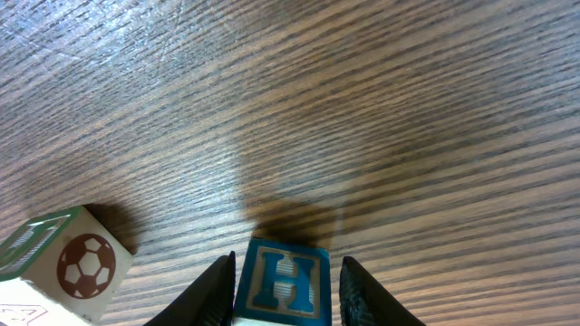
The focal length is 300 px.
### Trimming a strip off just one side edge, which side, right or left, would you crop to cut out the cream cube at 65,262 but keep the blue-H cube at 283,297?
left

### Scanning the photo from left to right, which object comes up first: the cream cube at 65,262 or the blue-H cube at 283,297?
the cream cube

